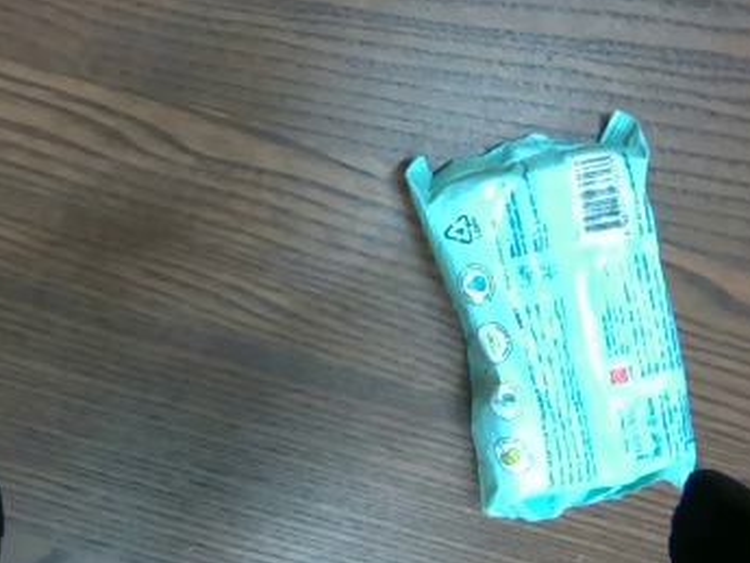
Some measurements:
The approach depth from the fingertips to the barcode label at <596, 170> is about 142 mm.
The approach depth from the fingertips to the teal packet at <538, 218> is about 134 mm.
